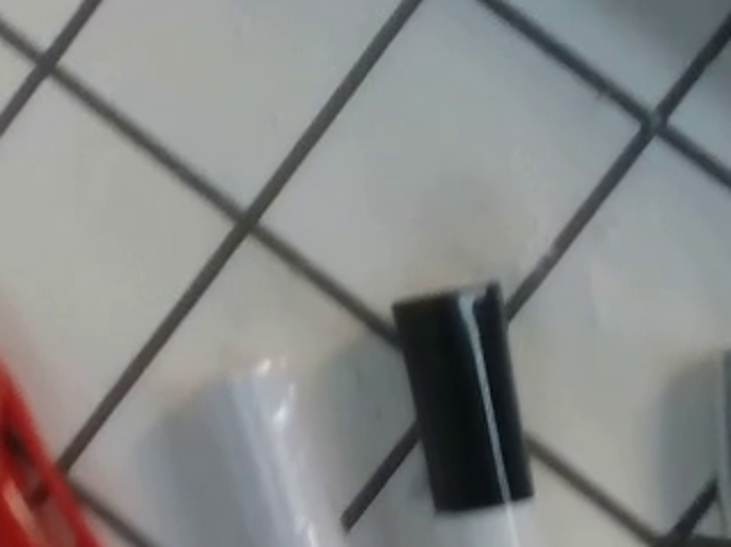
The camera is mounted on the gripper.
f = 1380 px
1. Could you tell me how far apart pixel [702, 140] and pixel [260, 458] really are in inches?
3
2. From where this photo was taken, how far away is pixel [35, 184] in inches?
8
3. Please give distance of pixel [35, 184] from pixel [571, 223]. Answer in inches.
3
4. Where along the depth axis is pixel [425, 252], counting from the camera in inches?
8
5. How far away does pixel [496, 319] sit from the point where this was shot in inches?
8
6. Would you say pixel [482, 522] sits under 5 in away from the camera? (yes/no)
no
